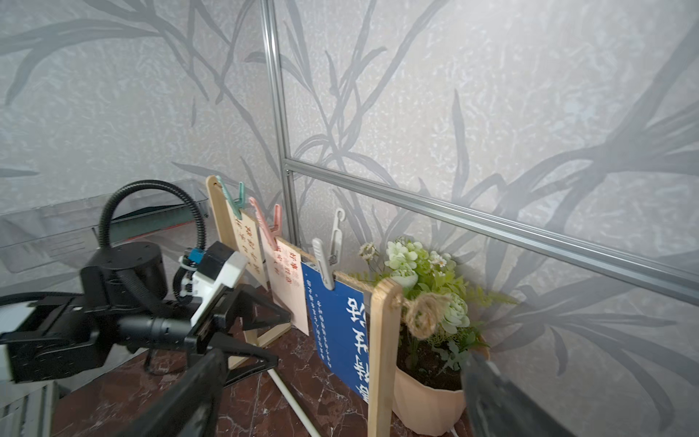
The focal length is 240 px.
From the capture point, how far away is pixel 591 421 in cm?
45.2

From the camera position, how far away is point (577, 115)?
0.35 metres

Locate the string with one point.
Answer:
[355, 280]

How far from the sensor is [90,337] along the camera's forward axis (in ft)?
0.90

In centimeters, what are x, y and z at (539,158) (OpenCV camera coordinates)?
(31.7, -9.2, 39.2)

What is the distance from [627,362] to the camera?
0.39m

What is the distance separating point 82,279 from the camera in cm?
26.4

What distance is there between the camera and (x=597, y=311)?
1.308 ft

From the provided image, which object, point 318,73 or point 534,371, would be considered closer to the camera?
point 534,371

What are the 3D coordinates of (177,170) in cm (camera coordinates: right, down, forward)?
(-45.2, -12.7, 67.4)

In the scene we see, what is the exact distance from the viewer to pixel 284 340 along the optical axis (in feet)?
2.29

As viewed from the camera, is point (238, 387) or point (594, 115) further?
point (238, 387)

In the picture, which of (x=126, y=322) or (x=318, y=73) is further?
(x=318, y=73)

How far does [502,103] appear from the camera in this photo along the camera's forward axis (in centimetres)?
40.5

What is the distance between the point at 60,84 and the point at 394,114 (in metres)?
0.69

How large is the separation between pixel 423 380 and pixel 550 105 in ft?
1.60

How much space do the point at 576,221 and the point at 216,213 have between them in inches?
24.08

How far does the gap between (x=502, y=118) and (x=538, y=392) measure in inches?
20.48
